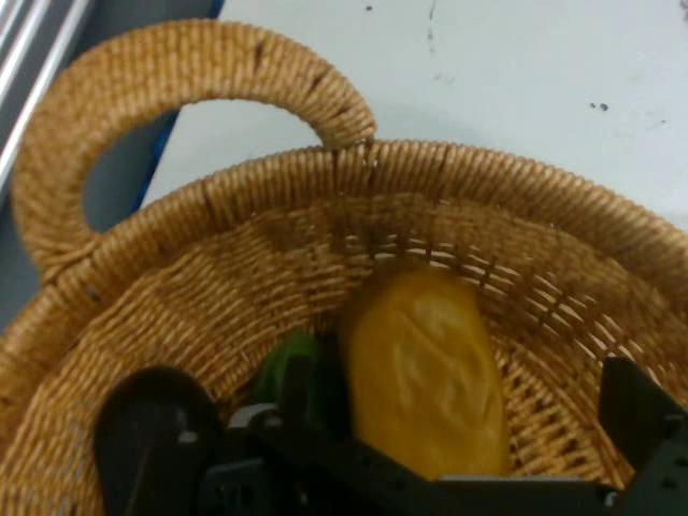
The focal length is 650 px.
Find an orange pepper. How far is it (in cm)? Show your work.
Location: (431, 372)
Opposite edges: (348, 385), (497, 367)
Apparent size = √((497 − 348)² + (385 − 367)²) = 150 px
True size ≈ 4.5 cm
Depth = focal length × true size ÷ apparent size = 650 × 4.5 ÷ 150 = 19.5 cm
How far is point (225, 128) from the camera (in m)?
0.308
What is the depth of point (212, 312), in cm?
23.8
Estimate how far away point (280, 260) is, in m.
0.232
